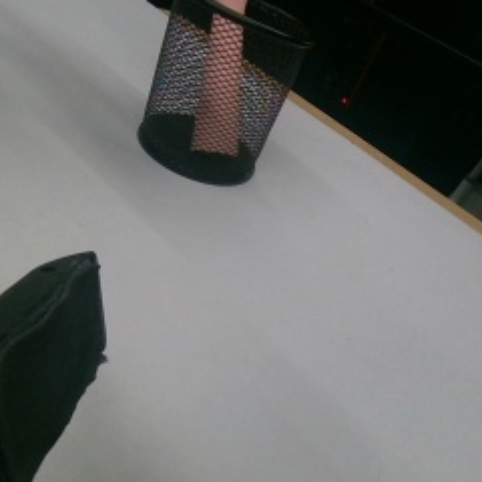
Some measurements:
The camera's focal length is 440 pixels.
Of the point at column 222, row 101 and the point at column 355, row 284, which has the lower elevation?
the point at column 355, row 284
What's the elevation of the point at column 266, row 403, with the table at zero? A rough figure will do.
0mm
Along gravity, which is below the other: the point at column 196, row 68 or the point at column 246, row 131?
the point at column 246, row 131
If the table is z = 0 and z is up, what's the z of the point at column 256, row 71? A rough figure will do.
76mm
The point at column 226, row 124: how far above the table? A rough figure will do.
41mm
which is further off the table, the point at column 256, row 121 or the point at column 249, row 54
the point at column 249, row 54
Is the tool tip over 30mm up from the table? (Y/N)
Y
